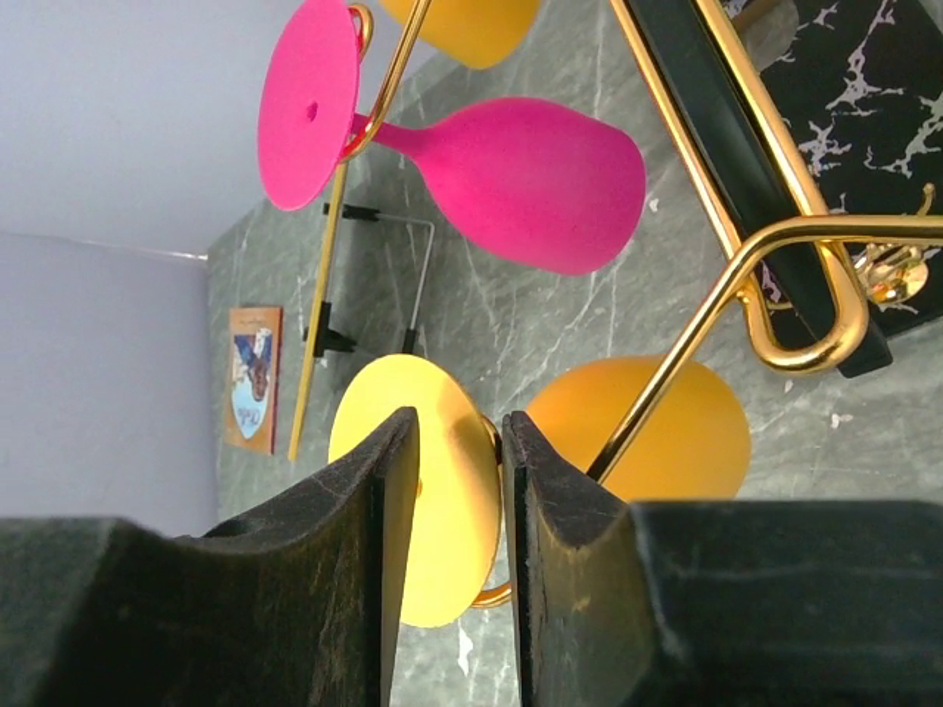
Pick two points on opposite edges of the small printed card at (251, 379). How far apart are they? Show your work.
True size ≈ 19.5 cm
Endpoints: (247, 448), (256, 308)
Size in the image = sqrt((256 - 247)^2 + (448 - 308)^2) = 140 px
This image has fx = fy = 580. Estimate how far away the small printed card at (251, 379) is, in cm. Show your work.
Depth = focal length * true size / size in the image = 580 * 19.5 / 140 = 80.8 cm
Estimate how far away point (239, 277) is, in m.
0.87
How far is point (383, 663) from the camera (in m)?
0.10
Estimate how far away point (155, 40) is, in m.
0.53
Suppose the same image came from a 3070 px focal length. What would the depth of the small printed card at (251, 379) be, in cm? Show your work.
Depth = focal length * true size / size in the image = 3070 * 19.5 / 140 = 427.6 cm
